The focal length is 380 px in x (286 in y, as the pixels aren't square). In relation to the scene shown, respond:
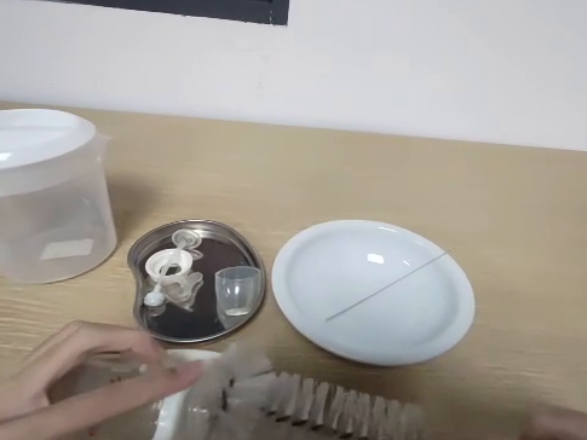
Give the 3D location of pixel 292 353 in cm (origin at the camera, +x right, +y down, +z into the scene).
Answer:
(0.1, 15.4, 40.2)

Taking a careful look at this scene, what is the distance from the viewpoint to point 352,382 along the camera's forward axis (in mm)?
385

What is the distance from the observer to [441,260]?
435 mm

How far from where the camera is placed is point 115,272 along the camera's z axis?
478 mm

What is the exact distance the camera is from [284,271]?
417 millimetres

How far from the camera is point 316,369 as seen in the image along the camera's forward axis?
0.39 m

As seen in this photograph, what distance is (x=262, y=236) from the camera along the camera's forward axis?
0.55m

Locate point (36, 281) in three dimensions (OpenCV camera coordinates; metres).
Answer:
(-0.281, 0.082, 0.469)

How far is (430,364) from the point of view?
40.7 centimetres

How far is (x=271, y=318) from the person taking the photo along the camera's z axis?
0.44 metres

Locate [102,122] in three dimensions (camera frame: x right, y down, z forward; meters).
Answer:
(-0.383, -0.254, 0.731)

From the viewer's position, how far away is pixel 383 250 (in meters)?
0.43
